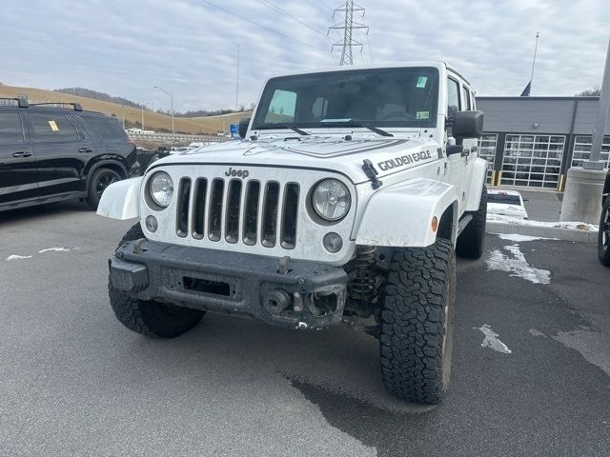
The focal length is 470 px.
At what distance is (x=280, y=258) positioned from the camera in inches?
96.3

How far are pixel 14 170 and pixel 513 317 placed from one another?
22.4ft

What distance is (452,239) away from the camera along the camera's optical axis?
330 cm

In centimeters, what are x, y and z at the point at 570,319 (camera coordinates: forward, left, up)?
(410, -229, -79)

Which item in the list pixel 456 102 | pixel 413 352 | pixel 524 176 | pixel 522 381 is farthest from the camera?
pixel 524 176

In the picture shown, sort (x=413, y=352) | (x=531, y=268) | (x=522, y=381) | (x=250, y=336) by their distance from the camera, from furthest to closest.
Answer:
(x=531, y=268) → (x=250, y=336) → (x=522, y=381) → (x=413, y=352)

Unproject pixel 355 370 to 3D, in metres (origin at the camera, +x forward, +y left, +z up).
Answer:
(3.11, -0.33, -0.93)

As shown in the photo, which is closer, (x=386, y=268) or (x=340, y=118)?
(x=386, y=268)

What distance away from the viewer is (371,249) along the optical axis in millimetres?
2637

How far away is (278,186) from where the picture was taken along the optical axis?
255cm

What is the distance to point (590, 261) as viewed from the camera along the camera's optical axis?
19.9 feet

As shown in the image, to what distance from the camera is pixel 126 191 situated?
311 centimetres

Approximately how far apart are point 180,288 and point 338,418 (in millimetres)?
1125

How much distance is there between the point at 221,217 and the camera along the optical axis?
105 inches

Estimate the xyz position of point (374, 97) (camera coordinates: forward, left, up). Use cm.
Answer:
(387, -56, 107)

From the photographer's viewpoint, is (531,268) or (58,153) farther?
(58,153)

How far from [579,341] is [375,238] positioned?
2.35 m

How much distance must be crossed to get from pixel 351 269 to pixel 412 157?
968 millimetres

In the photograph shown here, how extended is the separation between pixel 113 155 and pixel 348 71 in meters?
5.90

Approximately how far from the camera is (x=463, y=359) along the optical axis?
3.30 m

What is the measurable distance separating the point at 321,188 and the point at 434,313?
0.87 metres

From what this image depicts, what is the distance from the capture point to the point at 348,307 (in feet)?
9.04

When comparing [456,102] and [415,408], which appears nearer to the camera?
[415,408]
